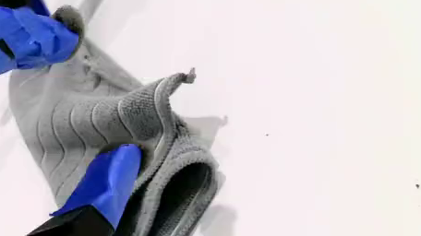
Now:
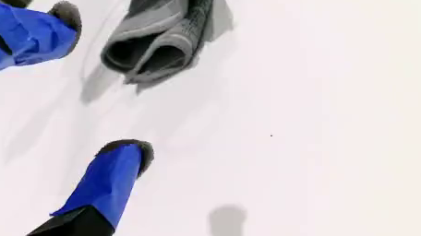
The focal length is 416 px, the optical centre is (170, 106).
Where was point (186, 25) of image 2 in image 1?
moved
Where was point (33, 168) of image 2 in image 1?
[24, 161]
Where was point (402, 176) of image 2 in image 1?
[394, 181]
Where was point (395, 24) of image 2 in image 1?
[392, 29]
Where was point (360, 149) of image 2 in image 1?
[354, 153]
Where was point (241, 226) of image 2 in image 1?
[233, 226]
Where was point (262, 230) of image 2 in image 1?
[254, 230]
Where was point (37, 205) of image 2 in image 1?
[27, 198]
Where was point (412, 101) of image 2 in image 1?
[406, 107]
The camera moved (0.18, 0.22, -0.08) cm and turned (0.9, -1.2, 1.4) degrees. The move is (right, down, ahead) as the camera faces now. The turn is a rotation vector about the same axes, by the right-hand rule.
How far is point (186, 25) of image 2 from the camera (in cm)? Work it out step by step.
In image 1: it moved, so can't triangulate
Depth by eye ~ 26.6 cm
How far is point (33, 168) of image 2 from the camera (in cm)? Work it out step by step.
In image 1: (24, 161)
Lens distortion: small
Corrected for the turn = (24, 161) rotated by (-0.9, 1.2, -1.4) degrees = (35, 171)
Parallax in y = 171 - 168 = 3 px, too small to triangulate
Depth by eye ~ 40.1 cm
